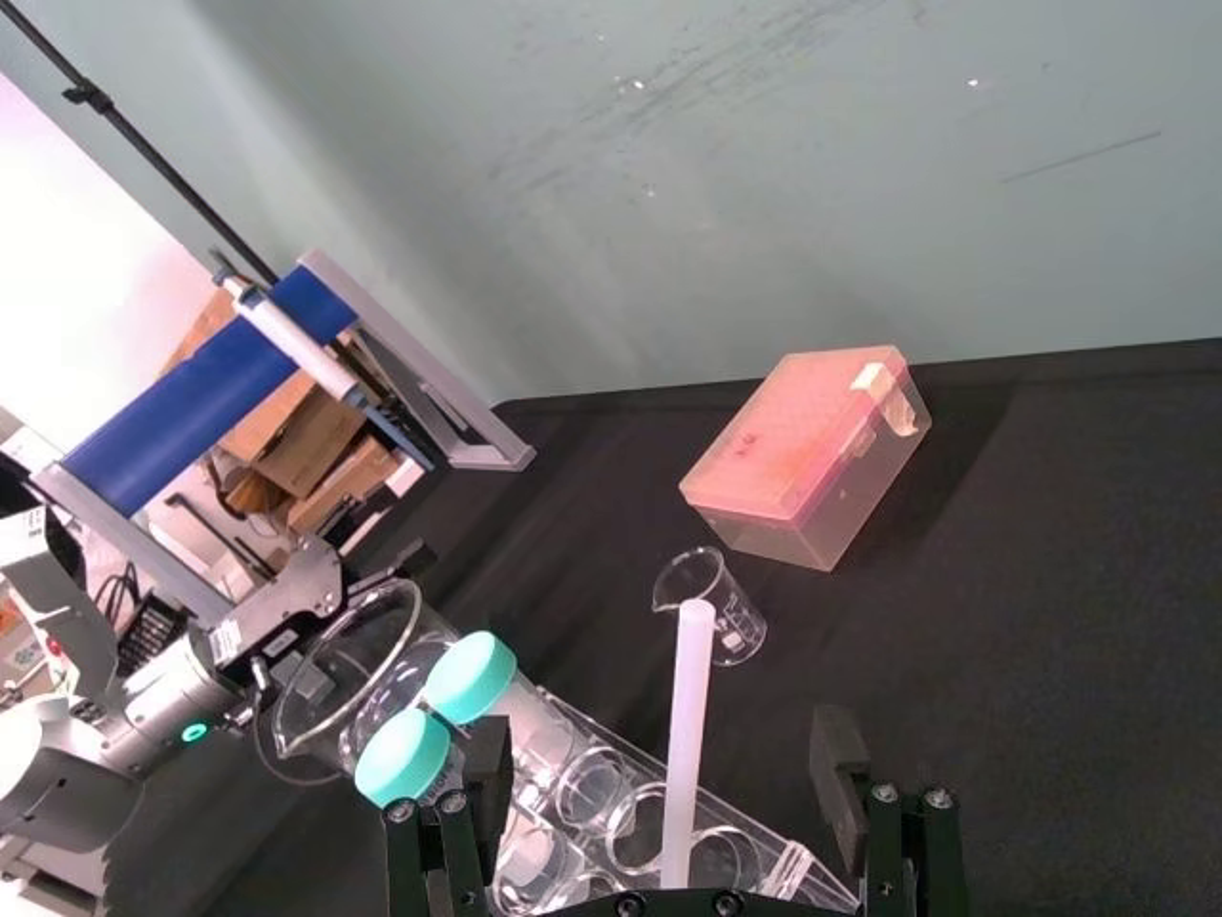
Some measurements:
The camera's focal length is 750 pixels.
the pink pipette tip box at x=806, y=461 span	13.6 centimetres
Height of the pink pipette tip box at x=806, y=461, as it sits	5.4 centimetres
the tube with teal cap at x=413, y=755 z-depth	25.8 centimetres
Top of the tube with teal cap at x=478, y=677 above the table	12.4 centimetres
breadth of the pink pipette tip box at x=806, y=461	9.7 centimetres
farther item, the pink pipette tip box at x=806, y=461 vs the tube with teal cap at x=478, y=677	The pink pipette tip box
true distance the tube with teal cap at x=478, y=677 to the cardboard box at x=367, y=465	169.6 centimetres
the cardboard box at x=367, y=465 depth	186.4 centimetres
